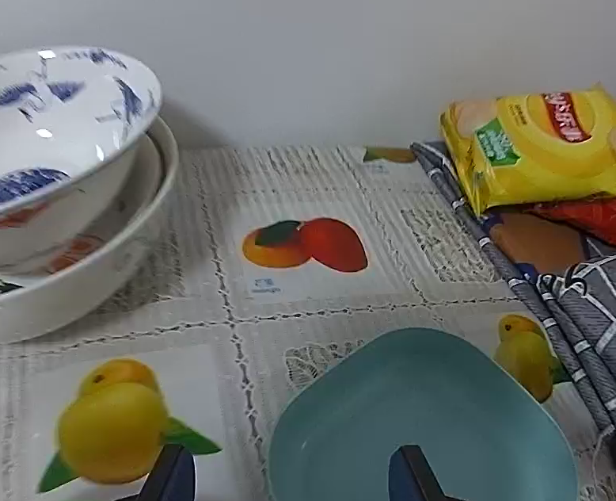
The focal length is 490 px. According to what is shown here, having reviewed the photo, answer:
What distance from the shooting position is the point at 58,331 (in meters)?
0.239

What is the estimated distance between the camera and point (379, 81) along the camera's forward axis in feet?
1.339

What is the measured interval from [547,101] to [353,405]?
0.984 ft

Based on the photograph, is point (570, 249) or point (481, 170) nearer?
point (481, 170)

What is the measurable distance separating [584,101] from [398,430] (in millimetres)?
316

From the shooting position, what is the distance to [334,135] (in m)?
0.429

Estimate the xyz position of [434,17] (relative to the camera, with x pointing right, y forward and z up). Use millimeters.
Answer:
(108, 379, 205)

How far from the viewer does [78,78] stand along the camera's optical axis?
0.918ft

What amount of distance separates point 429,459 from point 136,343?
0.533 ft

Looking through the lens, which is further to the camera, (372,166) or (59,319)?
(372,166)

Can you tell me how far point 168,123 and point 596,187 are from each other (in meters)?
0.341

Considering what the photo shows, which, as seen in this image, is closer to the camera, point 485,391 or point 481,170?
point 485,391

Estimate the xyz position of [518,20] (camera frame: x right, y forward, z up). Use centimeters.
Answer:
(19.8, 40.0, 22.8)

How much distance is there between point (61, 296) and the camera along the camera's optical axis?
19.5 centimetres

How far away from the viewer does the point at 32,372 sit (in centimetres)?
21.8

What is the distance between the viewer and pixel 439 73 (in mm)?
420

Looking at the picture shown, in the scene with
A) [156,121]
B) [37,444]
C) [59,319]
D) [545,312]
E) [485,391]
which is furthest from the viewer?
[545,312]

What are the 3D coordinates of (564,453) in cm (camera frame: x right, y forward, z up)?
(13.5, 21.0, -9.8)

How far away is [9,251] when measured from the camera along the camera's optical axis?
0.186 m

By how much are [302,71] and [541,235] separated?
9.32 inches

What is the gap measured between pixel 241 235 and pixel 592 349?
0.787 ft

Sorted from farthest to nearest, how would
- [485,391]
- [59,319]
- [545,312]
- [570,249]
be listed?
[570,249]
[545,312]
[485,391]
[59,319]

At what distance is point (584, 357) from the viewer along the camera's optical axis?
0.271m
